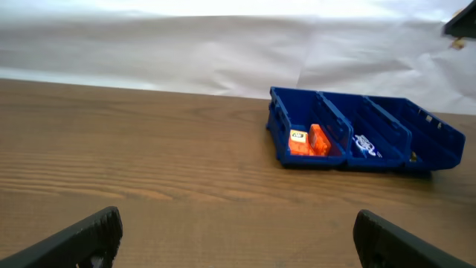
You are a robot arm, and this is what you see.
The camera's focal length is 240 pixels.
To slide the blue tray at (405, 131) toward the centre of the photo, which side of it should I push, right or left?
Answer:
right
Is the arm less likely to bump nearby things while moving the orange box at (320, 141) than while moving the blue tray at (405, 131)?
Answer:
yes
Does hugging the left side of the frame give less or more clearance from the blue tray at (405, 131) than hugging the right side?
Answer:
more
